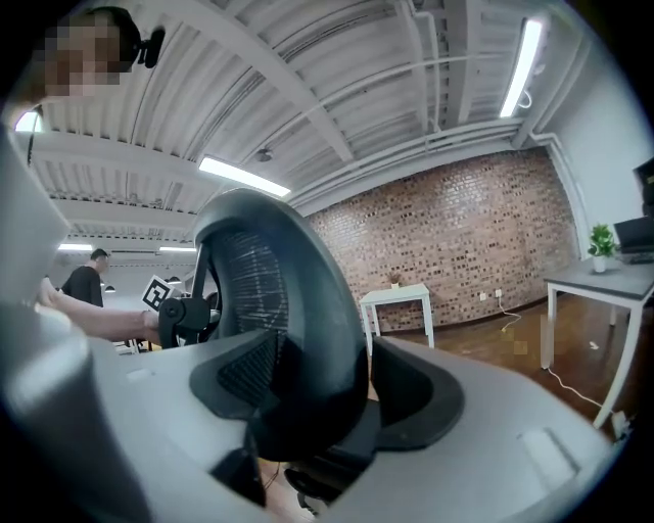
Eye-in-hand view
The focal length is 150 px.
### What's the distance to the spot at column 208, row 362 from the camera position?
~0.042m

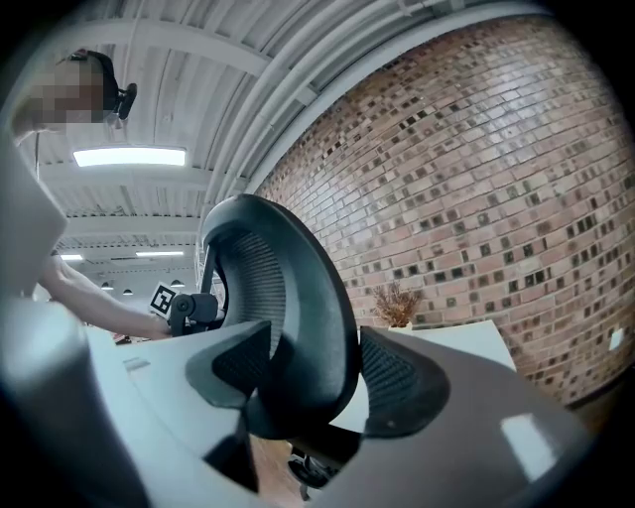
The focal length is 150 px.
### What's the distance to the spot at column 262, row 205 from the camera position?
~0.103m

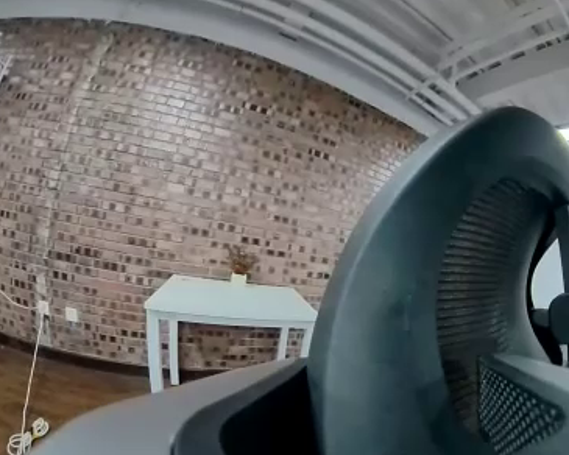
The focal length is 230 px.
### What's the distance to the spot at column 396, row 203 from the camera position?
~0.060m

